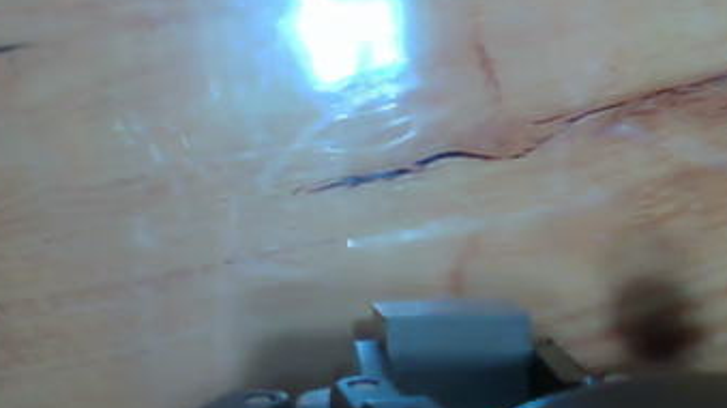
distance from camera to the spot at pixel (556, 106)? Reply in plain English.
=> 12.5 in, roughly.
Find the distance between the spot at pixel (239, 181) and the camera. Reply in plain English.
=> It's about 12.2 in away.
Estimate depth: the spot at pixel (9, 22). Reply in plain English.
=> Looks like 12.0 in.
Report the depth value at the spot at pixel (18, 3). Reply in plain English.
=> Somewhere near 12.0 in.
Estimate the true distance between the spot at pixel (9, 22) and the spot at pixel (172, 31). Reply in plain English.
=> 2.1 in
